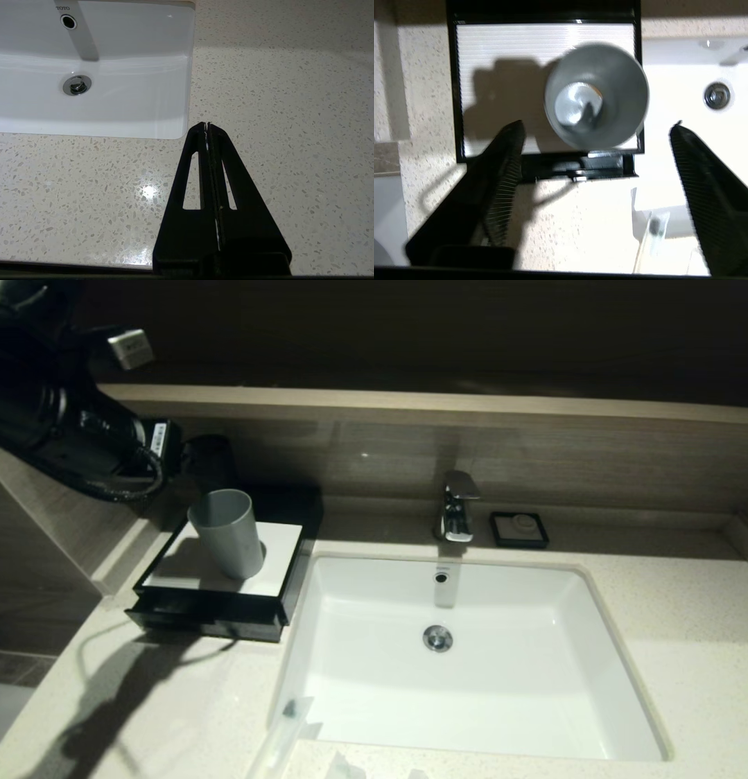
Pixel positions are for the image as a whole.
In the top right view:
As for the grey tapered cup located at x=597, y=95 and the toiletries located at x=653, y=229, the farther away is the toiletries.
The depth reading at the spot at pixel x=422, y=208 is 358 mm.
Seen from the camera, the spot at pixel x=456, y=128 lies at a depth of 290 mm.
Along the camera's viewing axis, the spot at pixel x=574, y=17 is 307 mm out.
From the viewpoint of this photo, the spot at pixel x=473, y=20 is 300 mm away.
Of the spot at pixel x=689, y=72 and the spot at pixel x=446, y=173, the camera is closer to the spot at pixel x=446, y=173.
